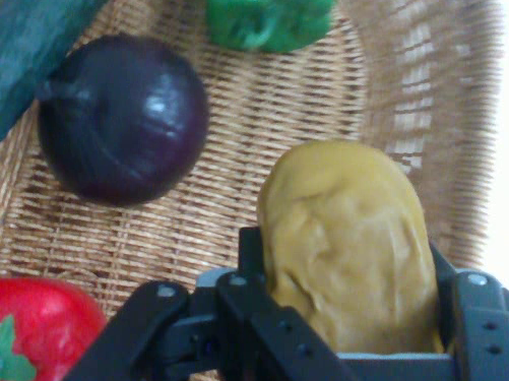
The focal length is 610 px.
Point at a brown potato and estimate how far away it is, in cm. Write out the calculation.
Pixel: (347, 259)
Endpoints: (264, 261), (427, 240)
Apparent size = √((427 - 264)² + (261 - 240)²) = 164 px
True size ≈ 3.9 cm
Distance from the camera = focal length · true size / apparent size = 610 · 3.9 / 164 = 14.5 cm
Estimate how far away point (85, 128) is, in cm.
25.7
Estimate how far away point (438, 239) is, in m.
0.274
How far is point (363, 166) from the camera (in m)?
0.157
